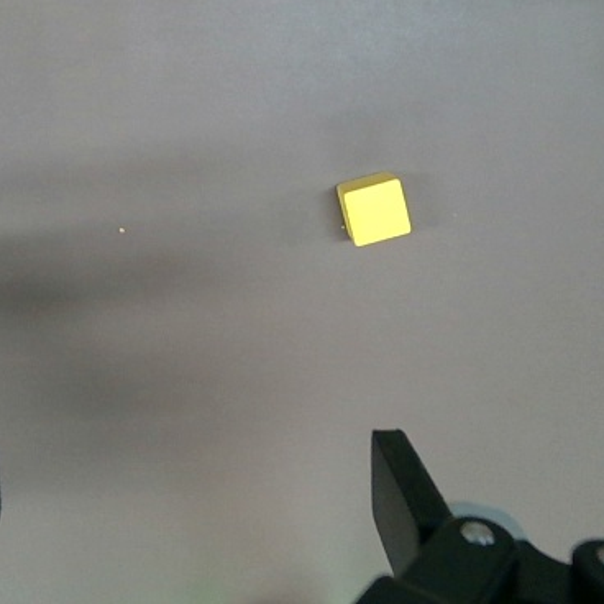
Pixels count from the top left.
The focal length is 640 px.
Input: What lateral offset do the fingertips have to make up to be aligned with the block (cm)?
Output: 14.1 cm to the right
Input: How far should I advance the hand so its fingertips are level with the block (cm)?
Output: 38.4 cm
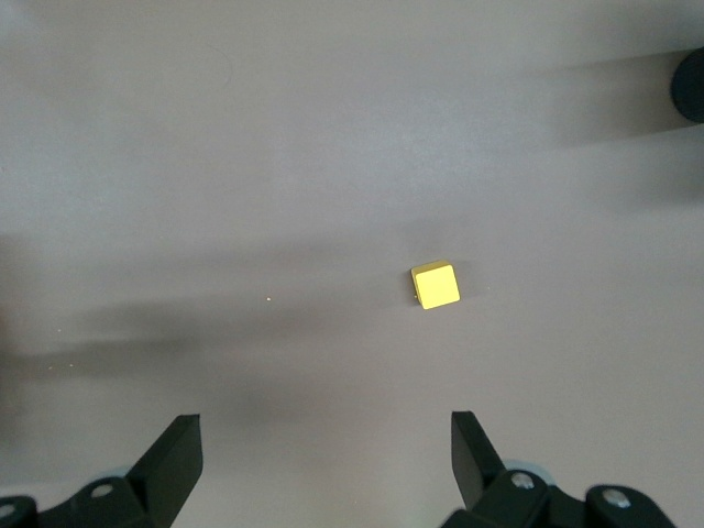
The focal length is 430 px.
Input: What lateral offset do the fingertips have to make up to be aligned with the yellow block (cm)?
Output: 12.2 cm to the right
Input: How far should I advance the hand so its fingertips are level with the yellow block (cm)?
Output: 39.1 cm
